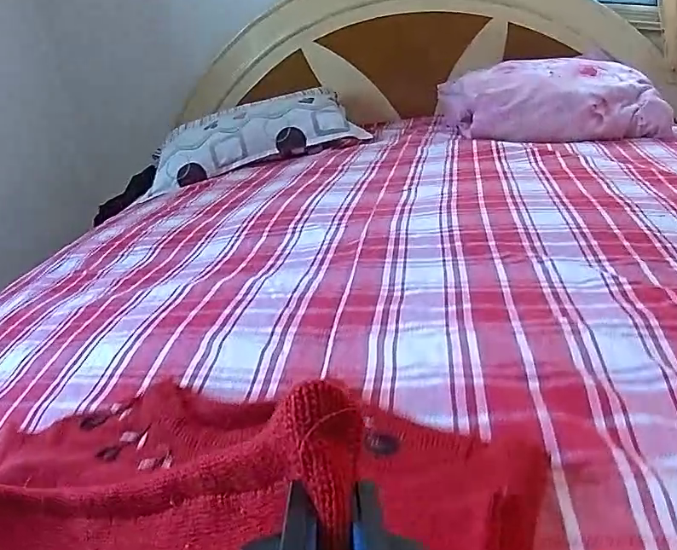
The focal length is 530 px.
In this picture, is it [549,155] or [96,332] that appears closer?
[96,332]

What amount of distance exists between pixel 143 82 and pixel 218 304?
1.604 m

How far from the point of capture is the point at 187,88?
1801 mm

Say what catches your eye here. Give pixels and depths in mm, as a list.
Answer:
- bed [620,318]: 403 mm

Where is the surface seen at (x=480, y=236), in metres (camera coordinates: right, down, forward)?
(0.172, -0.050, 0.624)

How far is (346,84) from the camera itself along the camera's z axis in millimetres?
1633

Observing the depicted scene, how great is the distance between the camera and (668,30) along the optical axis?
126.0 centimetres

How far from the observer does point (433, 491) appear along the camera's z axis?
0.255 meters

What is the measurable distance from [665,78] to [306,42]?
1136 mm

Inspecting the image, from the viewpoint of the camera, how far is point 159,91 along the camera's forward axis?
182.6 cm

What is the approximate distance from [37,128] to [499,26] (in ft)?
5.576

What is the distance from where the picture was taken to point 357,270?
59.0 cm

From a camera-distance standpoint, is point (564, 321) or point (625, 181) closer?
point (564, 321)

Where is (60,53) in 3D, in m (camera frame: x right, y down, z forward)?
(-1.135, -0.976, 1.840)

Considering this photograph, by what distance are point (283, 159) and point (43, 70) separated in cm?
128.7

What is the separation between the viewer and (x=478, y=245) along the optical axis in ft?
1.977

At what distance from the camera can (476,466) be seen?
0.271 meters

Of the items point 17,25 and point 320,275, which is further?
point 17,25
